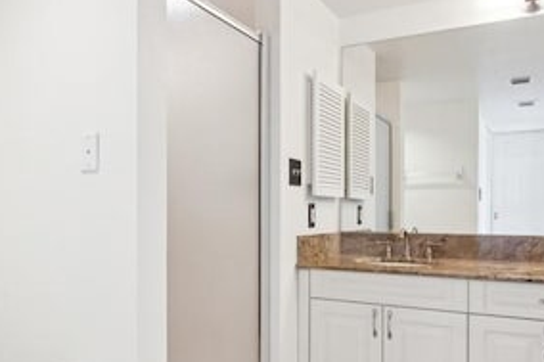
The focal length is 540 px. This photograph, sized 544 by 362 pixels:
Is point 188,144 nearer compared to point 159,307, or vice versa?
point 159,307

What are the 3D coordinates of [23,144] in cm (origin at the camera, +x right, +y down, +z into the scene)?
(-82, -12, 178)

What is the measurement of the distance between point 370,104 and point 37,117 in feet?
5.90

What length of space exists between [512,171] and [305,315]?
121 cm

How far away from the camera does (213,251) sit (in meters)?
2.04

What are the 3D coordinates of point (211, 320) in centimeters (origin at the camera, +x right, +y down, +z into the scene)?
(-23, 54, 202)

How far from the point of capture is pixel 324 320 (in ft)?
8.07

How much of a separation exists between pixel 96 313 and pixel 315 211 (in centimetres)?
135

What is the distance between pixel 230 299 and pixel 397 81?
1537mm

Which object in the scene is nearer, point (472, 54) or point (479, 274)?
point (479, 274)

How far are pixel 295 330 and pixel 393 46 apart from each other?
1.55 m

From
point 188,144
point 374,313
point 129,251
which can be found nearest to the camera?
point 129,251

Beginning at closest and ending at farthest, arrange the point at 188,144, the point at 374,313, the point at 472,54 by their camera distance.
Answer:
the point at 188,144
the point at 374,313
the point at 472,54

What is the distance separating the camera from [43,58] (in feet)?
5.75

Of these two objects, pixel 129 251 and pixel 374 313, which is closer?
pixel 129 251

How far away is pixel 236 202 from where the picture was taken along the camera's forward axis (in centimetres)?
220

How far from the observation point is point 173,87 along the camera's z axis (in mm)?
1854

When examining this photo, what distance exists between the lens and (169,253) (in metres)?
1.79

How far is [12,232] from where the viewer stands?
1793 millimetres

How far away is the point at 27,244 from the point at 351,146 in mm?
1721

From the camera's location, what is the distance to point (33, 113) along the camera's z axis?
1.76 meters

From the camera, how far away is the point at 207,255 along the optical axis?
6.57ft

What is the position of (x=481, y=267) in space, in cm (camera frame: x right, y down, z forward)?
(91, 38, 233)
